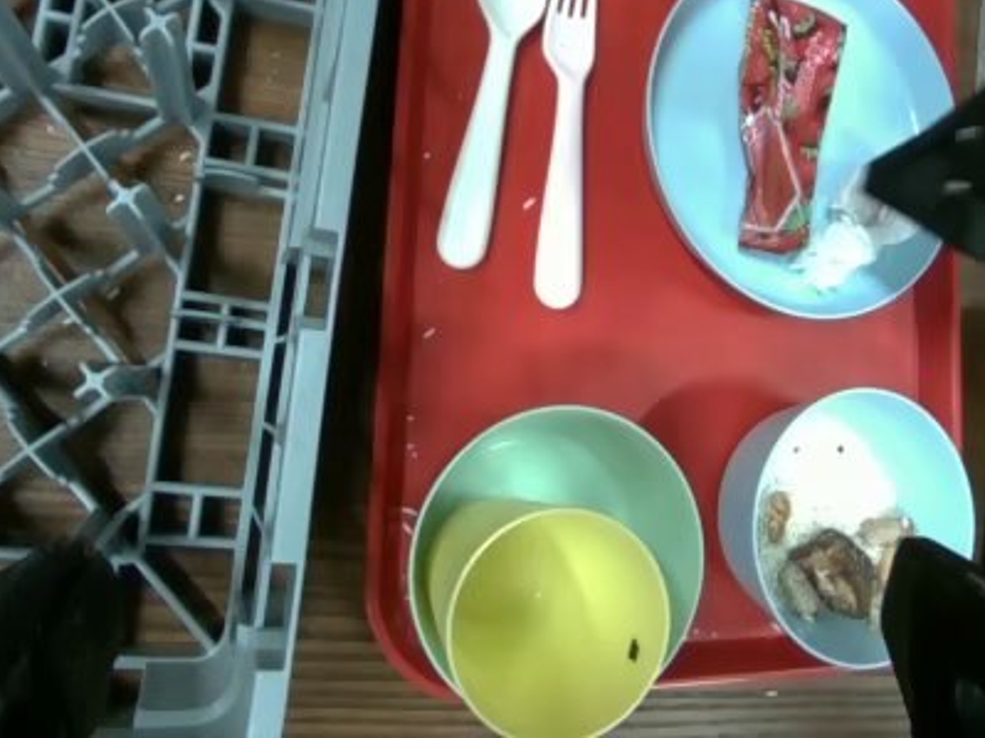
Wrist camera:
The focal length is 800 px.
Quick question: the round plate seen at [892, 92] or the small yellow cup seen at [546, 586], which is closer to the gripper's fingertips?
The small yellow cup.
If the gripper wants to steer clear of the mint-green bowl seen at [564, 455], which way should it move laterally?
Left.
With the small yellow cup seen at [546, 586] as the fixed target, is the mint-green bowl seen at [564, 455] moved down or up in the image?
Down.
